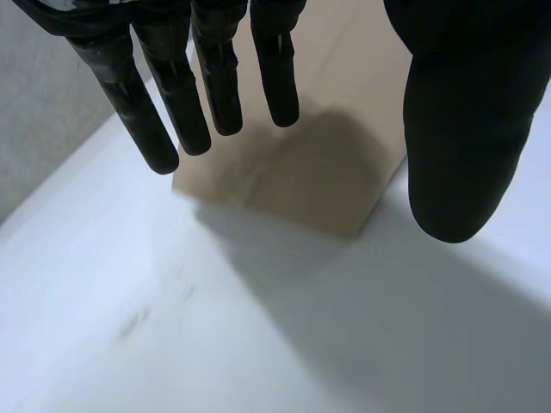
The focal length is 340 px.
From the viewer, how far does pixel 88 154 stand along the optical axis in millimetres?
585

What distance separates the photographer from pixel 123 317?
23.2cm

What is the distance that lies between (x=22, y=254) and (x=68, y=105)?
1.087 feet

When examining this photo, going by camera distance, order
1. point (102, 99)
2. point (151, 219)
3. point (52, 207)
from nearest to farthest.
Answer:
point (151, 219), point (52, 207), point (102, 99)

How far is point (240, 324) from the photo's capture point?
179mm

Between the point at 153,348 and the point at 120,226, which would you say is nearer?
the point at 153,348

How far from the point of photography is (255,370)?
160 mm

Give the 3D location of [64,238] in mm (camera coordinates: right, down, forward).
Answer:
(-245, 34, 387)

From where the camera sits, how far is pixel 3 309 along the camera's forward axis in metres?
0.358

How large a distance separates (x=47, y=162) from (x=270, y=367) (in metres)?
0.691

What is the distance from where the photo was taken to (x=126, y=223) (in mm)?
318

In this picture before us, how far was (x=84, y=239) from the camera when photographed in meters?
0.350

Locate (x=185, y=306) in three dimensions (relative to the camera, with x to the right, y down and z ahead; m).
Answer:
(-0.056, 0.060, 0.207)

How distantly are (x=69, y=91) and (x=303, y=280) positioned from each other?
656 millimetres

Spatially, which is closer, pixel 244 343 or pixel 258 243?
pixel 244 343

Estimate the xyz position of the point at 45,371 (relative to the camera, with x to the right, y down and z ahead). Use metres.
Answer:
(-0.168, 0.118, 0.243)

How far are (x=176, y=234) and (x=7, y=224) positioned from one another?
552 millimetres

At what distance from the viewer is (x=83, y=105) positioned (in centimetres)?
64.8

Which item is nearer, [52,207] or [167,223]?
[167,223]

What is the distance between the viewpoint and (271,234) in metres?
0.208

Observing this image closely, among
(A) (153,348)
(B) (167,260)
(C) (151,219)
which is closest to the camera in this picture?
(A) (153,348)

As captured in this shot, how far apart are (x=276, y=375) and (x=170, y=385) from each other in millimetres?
65

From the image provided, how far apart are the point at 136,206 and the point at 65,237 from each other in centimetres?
12.5
